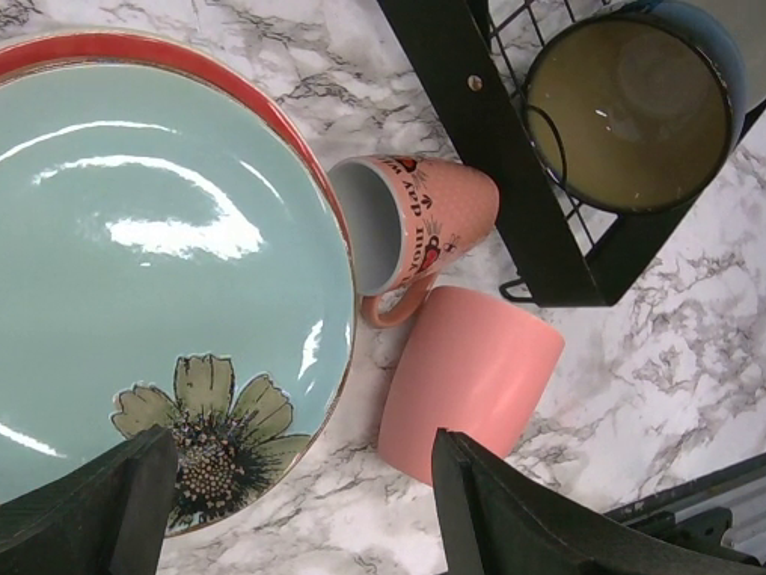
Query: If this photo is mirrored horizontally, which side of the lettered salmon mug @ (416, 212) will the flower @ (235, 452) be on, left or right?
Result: right
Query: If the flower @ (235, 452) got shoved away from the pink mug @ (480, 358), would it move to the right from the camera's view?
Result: no
